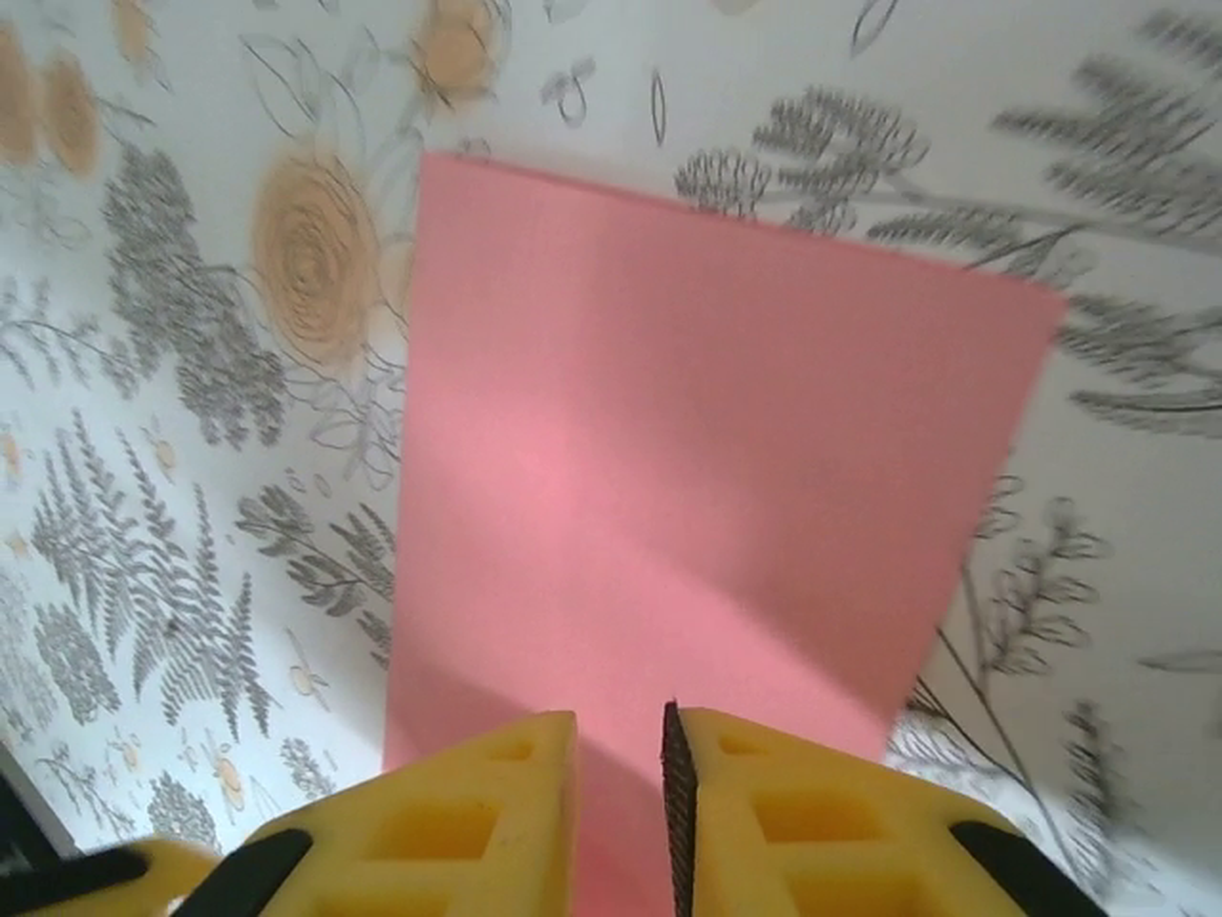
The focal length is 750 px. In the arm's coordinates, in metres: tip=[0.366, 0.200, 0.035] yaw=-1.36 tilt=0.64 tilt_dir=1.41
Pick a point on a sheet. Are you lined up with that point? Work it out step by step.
Sheet: pixel (707, 480)
Spot straight below the gripper: (715, 663)
Error right in the image ≈ -0.001 m
Error up in the image ≈ 0.029 m
Image right, in the arm's axes = (cos(yaw), sin(yaw)) = (cos(-1.36), sin(-1.36)) = (0.209, -0.978)
Image up, in the arm's axes = (-sin(yaw), cos(yaw)) = (0.978, 0.209)
Move = error right × image right + error up × image up = -0.001 × (0.209, -0.978) + 0.029 × (0.978, 0.209) = (0.028, 0.007) m
New position = tip + move = (0.366, 0.200) + (0.028, 0.007) = (0.394, 0.207) m
Distance to move = √(0.028² + 0.007²) = 0.029 m
Lined up (within 0.02 m)? 0.029 ≥ 0.02, so no
